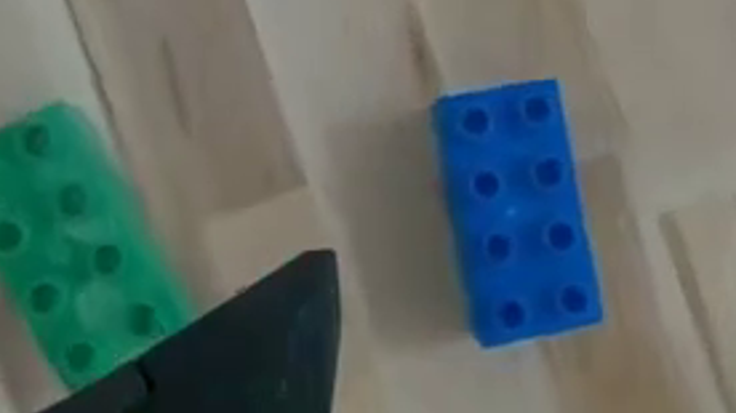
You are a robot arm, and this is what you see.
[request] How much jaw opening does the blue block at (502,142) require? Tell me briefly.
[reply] Around 3.3 cm, I'd say.
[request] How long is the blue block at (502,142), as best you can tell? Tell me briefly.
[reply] Around 6.3 cm, longest side.
